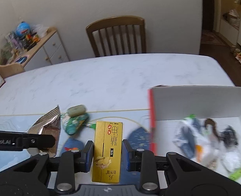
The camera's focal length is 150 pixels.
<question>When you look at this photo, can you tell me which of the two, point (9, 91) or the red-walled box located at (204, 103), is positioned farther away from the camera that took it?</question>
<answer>point (9, 91)</answer>
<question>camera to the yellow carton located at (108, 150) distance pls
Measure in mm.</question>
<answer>approx. 133 mm</answer>
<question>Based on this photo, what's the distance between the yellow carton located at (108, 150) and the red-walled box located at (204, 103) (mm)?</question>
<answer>approx. 270 mm</answer>
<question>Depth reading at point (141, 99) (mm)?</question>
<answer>approx. 415 mm</answer>
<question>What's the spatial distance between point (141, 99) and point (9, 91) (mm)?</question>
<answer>approx. 650 mm</answer>
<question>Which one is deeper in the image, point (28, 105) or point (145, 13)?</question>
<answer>point (145, 13)</answer>
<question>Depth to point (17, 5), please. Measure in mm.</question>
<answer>approx. 868 mm</answer>
